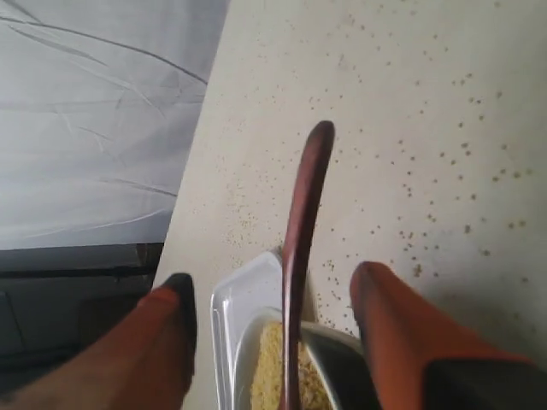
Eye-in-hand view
camera range to point (194, 381) (inches): 22.0
depth to point (504, 265) (inches): 5.7
less depth (point (172, 96) vs point (513, 372)): point (513, 372)
farther from viewpoint point (21, 245) vs point (320, 43): point (21, 245)
